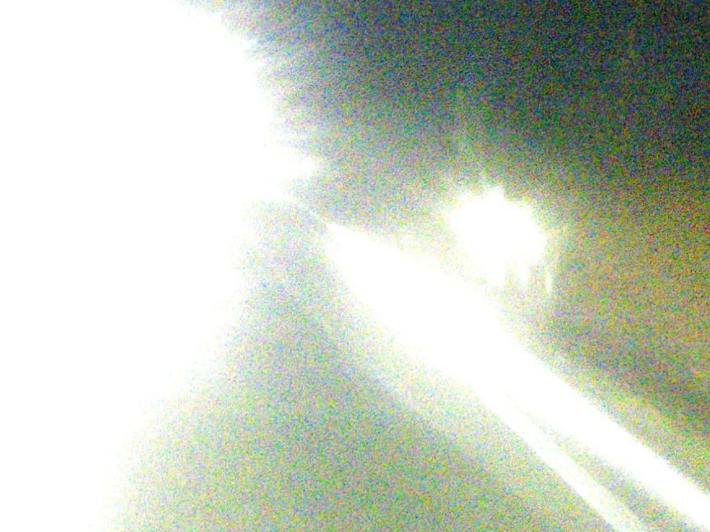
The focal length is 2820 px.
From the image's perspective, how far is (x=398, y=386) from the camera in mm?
17337

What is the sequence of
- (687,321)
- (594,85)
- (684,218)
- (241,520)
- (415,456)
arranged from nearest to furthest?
(241,520) → (415,456) → (687,321) → (684,218) → (594,85)

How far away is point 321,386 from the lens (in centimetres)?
1703

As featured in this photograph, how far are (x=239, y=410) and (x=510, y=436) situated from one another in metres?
1.87

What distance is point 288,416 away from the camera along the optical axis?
15.4 metres

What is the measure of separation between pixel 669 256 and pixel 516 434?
9879 millimetres

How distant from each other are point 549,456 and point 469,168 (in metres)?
12.6

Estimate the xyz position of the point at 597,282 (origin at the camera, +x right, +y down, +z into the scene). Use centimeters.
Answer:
(216, 15, 2517)

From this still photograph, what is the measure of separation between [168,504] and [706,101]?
81.9 feet

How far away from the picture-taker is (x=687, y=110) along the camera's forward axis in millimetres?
35748

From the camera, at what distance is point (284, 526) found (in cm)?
1102

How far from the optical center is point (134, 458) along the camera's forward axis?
524 inches

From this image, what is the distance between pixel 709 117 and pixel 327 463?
20.5 meters

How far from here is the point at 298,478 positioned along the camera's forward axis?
12503mm

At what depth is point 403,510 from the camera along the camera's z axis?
1150 centimetres

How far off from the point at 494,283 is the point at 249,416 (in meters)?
11.2

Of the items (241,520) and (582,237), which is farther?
(582,237)

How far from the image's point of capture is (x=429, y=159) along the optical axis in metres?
26.3

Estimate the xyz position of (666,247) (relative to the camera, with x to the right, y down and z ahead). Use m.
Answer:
(2.75, -0.17, 25.03)

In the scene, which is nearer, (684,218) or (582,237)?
(684,218)

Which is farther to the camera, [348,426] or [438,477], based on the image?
[348,426]

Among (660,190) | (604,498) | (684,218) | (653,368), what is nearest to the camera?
(604,498)

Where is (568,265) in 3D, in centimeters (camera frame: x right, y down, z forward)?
(208, -1, 2764)
